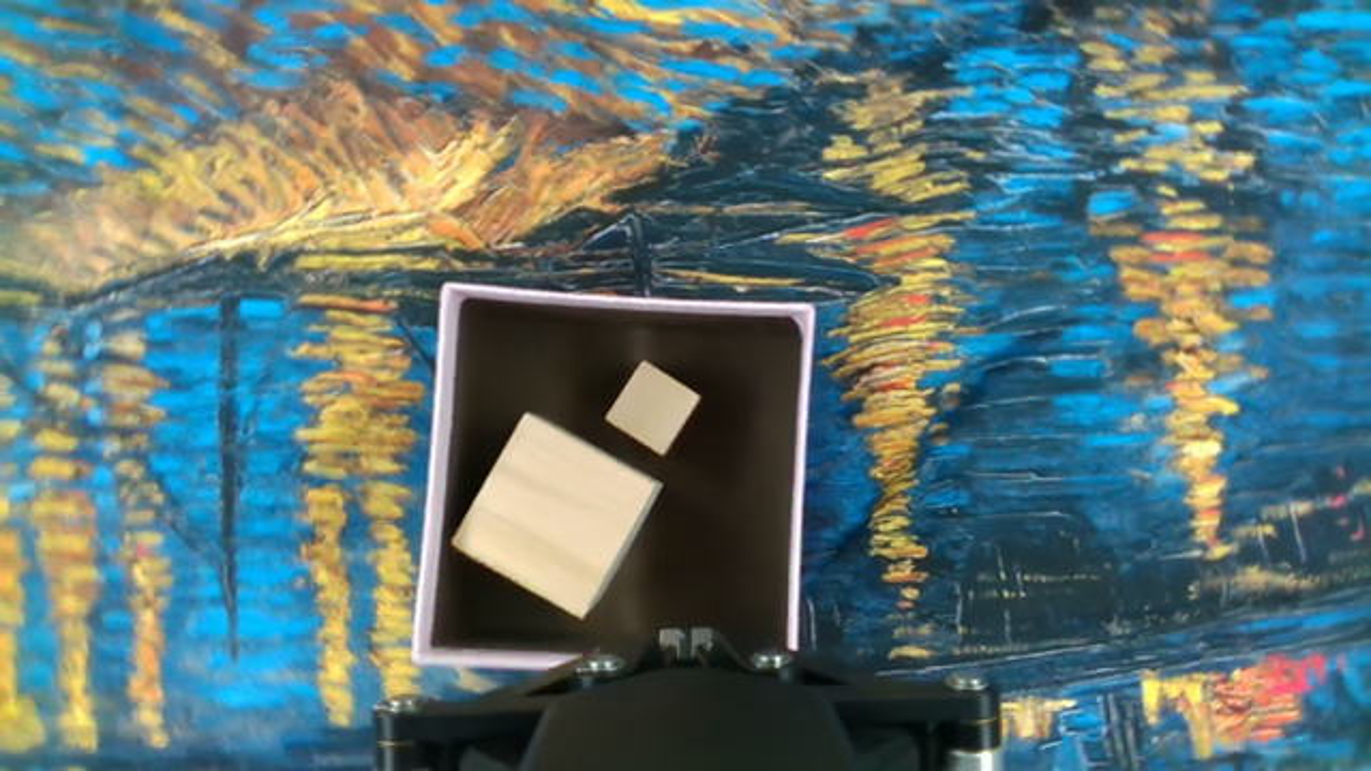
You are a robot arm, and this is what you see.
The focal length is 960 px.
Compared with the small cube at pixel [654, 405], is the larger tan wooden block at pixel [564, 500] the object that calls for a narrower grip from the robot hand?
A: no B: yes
A
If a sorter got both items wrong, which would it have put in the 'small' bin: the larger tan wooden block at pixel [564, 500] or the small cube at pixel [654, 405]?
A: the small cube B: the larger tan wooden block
B
